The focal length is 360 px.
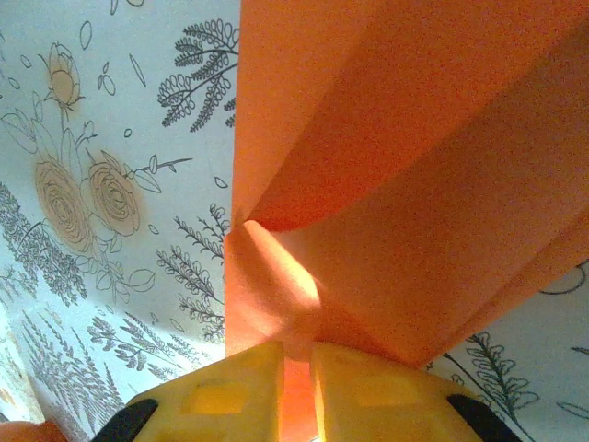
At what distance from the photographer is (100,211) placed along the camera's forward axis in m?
0.128

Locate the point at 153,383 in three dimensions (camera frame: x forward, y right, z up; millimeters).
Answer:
(158, -64, -72)

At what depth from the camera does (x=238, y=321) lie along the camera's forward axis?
3.94 inches

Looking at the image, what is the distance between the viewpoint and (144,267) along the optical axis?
0.125m

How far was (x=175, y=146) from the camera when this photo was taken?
9.3 cm

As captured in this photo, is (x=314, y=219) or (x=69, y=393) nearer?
(x=314, y=219)

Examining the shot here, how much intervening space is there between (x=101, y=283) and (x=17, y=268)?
0.101 m

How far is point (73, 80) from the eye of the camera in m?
0.108

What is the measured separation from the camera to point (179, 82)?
8.4 cm

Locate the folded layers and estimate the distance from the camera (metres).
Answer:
[415, 166], 0.059 metres

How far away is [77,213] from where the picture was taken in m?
0.138

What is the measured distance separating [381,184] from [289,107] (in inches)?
0.89

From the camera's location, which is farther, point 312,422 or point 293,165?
point 312,422

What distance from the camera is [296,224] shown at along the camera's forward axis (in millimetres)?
76

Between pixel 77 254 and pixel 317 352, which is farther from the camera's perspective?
pixel 77 254

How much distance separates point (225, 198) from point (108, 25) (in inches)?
2.11

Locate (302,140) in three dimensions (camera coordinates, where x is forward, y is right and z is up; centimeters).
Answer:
(6.9, 0.1, 1.5)

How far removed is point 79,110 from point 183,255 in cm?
5.6
